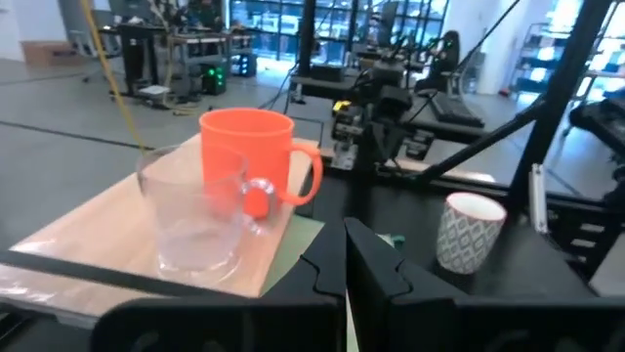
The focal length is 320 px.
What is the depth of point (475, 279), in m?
0.48
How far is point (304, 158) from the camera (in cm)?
46.0
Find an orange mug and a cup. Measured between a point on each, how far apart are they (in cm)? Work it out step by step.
Orange mug: at (266, 141), depth ≈ 27.4 cm
Cup: at (474, 214), depth ≈ 44.8 cm
Offset across the image ≈ 28.1 cm
Depth offset = 44.8 - 27.4 = 17.4 cm
Straight-line distance = sqrt(offset across the image^2 + depth offset^2) = sqrt(28.1^2 + 17.4^2) = 33.1 cm
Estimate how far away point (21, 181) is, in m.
2.09
